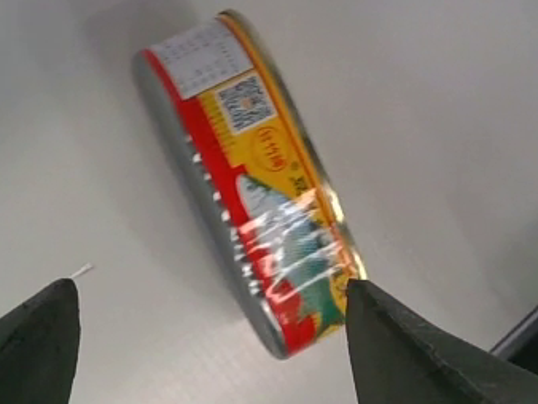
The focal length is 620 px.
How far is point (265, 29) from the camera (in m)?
0.299
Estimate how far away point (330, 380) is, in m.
0.320
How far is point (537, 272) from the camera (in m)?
0.348
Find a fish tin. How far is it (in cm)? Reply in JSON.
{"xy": [209, 81], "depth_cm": 22.8}
